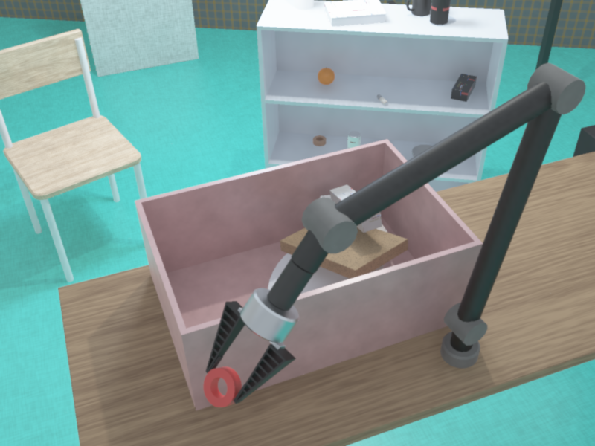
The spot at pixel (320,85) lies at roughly 2.77 m from the camera.
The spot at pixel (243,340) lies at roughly 1.23 m from the camera.
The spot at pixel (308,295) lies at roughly 1.22 m from the camera.
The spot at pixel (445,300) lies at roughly 1.39 m from the camera.
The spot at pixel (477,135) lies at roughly 1.00 m from the camera.
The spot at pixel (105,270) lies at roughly 2.86 m from the camera.
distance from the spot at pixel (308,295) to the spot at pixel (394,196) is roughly 0.32 m
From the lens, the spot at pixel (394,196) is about 0.98 m away.
